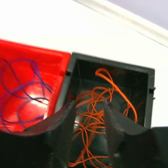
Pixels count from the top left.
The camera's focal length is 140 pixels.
(1) Looking at this photo, would you say the adjoining black plastic bin at (140, 87) is nearer to the camera than the surface at (6, 126)? Yes or no?
Solution: Yes.
(2) What's the depth of the surface at (5, 129) in this frame? Give it in millimetres.
Solution: About 240 mm.
(3) What is the distance between the camera and the surface at (26, 34)? Give it in millimetres.
Solution: It's about 306 mm away.
